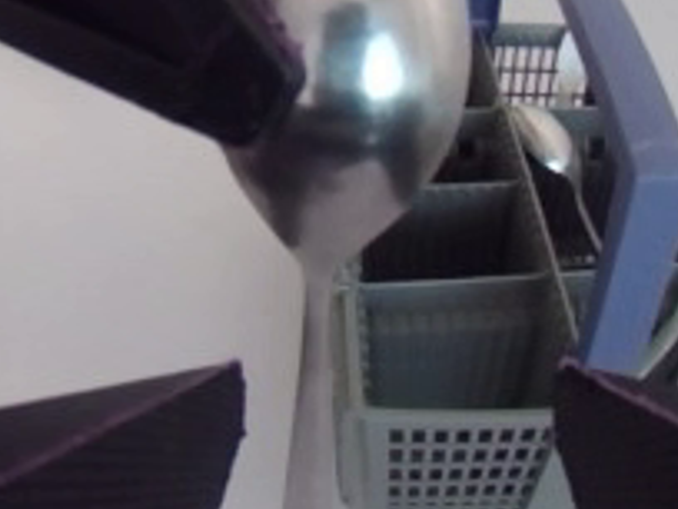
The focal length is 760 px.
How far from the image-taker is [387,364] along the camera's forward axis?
292 millimetres

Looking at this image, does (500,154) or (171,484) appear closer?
(171,484)

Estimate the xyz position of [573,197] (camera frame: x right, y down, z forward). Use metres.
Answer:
(0.102, -0.024, 0.320)

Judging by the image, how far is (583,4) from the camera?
0.197 meters

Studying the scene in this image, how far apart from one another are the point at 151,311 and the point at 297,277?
8.3cm

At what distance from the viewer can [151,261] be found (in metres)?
0.430

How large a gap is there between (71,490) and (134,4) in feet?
0.169

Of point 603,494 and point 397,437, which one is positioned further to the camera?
point 397,437

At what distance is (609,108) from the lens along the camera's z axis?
171 millimetres

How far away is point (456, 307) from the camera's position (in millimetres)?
274

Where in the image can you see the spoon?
(350, 74)

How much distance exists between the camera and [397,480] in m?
0.268

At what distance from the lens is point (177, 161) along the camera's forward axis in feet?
1.602

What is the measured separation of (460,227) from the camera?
31.4cm

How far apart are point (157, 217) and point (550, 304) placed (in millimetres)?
268

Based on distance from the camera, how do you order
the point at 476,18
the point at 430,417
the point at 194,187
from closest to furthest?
the point at 430,417, the point at 476,18, the point at 194,187

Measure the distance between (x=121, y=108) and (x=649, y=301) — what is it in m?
0.435

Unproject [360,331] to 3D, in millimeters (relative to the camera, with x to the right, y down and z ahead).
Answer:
(7, 26, 259)
